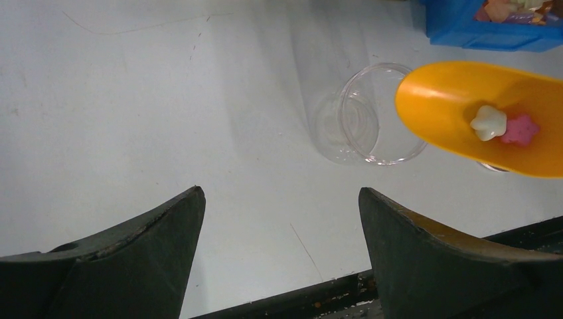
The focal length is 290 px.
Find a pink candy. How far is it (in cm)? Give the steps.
Position in the image: (522, 129)
Endpoints: (515, 143), (528, 115)
Span in pixels = √((528 - 515)² + (143 - 115)²) = 31 px
Actual span ≈ 1.9 cm
Distance = focal length · actual span / span in pixels = 290 · 1.9 / 31 = 17.8 cm
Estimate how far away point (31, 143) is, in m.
0.272
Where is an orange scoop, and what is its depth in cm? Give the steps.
Position in the image: (446, 89)
Endpoints: (474, 159), (495, 65)
Span in pixels = √((495 - 474)² + (159 - 65)²) = 96 px
Actual span ≈ 6.0 cm
Distance = focal length · actual span / span in pixels = 290 · 6.0 / 96 = 18.1 cm
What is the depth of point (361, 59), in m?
0.332
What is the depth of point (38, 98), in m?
0.274
